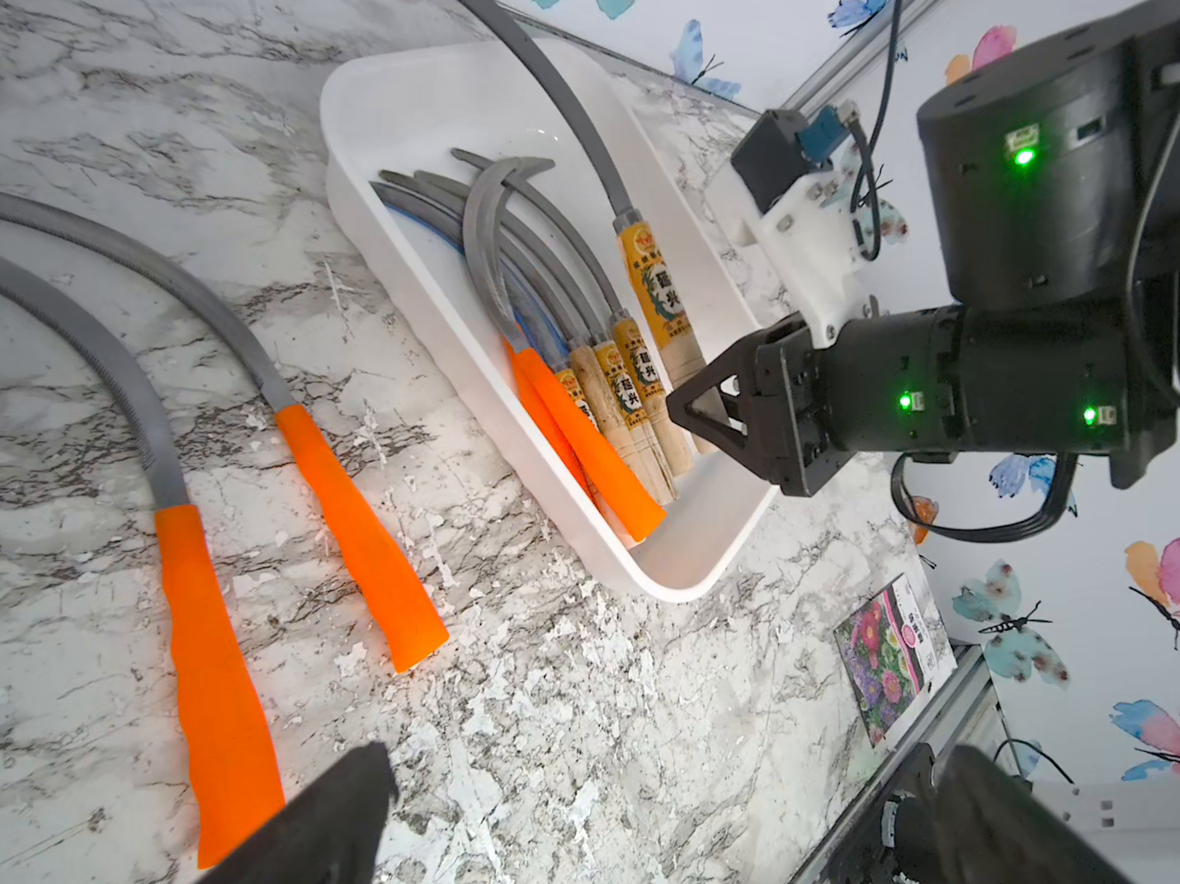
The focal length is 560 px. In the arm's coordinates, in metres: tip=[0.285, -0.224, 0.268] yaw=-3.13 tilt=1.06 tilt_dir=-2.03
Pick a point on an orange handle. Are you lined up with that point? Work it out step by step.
Orange handle: at (379, 566)
Where the gripper would land if lowered vertically: (329, 736)
Offset right in the picture: about 0.004 m
Offset up in the picture: about 0.077 m
Picture right, in the arm's axes = (cos(yaw), sin(yaw)) = (cos(-3.13), sin(-3.13)) = (-1.000, -0.012)
Picture up, in the arm's axes = (-sin(yaw), cos(yaw)) = (0.012, -1.000)
Move = offset right * picture right + offset up * picture up = 0.004 * (-1.000, -0.012) + 0.077 * (0.012, -1.000) = (-0.003, -0.077) m
Target = tip + move = (0.285, -0.224) + (-0.003, -0.077) = (0.282, -0.301) m
Length of the move = sqrt((-0.003)^2 + (-0.077)^2) = 0.077 m
Lined up (within 0.02 m)? 0.077 >= 0.02, so no
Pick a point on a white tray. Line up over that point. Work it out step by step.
White tray: at (412, 103)
Where the gripper would land if lowered vertically: (329, 736)
Offset right in the picture: about -0.036 m, after correcting for the viewing angle (in raw pixels, the point is right of the landing spot)
Offset up in the picture: about 0.348 m
Picture right, in the arm's axes = (cos(yaw), sin(yaw)) = (cos(-3.13), sin(-3.13)) = (-1.000, -0.012)
Picture up, in the arm's axes = (-sin(yaw), cos(yaw)) = (0.012, -1.000)
Move = offset right * picture right + offset up * picture up = -0.036 * (-1.000, -0.012) + 0.348 * (0.012, -1.000) = (0.040, -0.348) m
Target = tip + move = (0.285, -0.224) + (0.040, -0.348) = (0.325, -0.572) m
Length of the move = sqrt(0.040^2 + (-0.348)^2) = 0.350 m
Lined up before moving (within 0.02 m)? 0.350 >= 0.02, so no
